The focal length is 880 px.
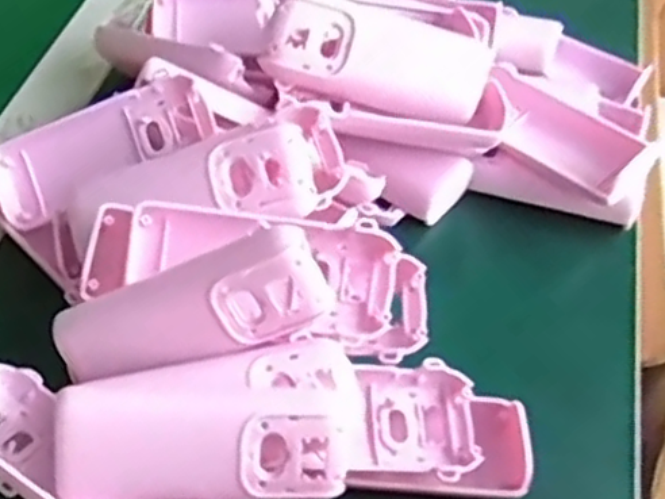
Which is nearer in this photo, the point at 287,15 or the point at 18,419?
the point at 18,419

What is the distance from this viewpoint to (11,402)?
0.328 meters

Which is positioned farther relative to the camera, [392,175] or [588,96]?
[588,96]

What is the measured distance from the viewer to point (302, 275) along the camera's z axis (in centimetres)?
31.9

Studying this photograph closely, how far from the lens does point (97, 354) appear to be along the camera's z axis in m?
0.329

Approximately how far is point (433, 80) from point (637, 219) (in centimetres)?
12.5

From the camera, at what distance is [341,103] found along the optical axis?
1.418 ft

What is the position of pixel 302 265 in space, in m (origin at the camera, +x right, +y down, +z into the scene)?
(-0.012, 0.006, 0.318)

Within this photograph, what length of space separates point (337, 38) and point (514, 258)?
5.53 inches

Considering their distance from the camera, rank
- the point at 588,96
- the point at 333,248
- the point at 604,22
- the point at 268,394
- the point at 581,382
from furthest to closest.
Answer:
the point at 604,22, the point at 588,96, the point at 581,382, the point at 333,248, the point at 268,394

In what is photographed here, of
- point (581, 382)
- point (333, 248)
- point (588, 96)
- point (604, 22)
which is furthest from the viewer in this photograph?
point (604, 22)

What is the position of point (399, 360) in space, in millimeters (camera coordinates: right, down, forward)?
(25, 45, 356)

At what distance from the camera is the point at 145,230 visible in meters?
0.344

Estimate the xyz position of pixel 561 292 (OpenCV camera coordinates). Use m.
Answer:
(0.108, 0.022, 0.448)

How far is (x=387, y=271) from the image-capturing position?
35.7 centimetres

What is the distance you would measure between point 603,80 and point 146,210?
0.319 meters

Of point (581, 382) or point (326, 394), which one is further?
point (581, 382)

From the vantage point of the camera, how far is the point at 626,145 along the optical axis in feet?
1.510

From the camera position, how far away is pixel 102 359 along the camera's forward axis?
1.080ft

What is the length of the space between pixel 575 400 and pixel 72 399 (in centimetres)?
22.5

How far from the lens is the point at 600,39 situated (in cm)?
68.2

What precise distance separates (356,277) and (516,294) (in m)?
0.109
